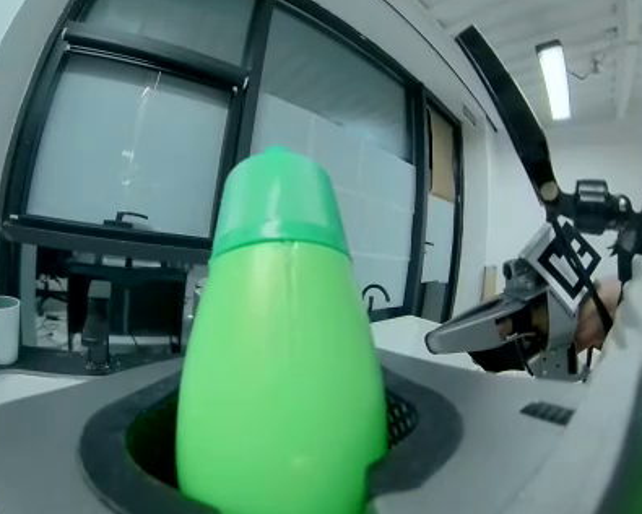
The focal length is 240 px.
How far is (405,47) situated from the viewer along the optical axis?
4.996 ft

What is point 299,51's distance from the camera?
1.175 meters

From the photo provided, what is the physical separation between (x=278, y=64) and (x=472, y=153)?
2382mm

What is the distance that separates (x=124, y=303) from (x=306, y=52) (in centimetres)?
183.5

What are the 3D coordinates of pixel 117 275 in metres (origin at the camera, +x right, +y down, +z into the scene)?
(-1.046, 0.131, 1.012)

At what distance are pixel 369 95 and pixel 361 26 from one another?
1.679ft

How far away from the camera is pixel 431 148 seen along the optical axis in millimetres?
2120

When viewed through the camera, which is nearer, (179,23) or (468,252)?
(179,23)

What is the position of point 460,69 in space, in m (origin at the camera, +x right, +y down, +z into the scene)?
(1.360, -1.618, 1.771)

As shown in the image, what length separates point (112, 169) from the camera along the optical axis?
0.692 metres

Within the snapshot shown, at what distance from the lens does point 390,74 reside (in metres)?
1.752

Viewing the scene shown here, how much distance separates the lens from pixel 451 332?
0.240 m

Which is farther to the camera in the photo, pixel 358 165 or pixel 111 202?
pixel 358 165

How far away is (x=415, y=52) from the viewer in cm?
157.2

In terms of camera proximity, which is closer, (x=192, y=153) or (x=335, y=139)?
(x=192, y=153)

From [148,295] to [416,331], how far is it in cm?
172.5

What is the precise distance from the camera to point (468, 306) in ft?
8.410

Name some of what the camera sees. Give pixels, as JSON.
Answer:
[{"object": "green cleaner bottle", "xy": [280, 413]}, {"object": "windows", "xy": [151, 121]}]
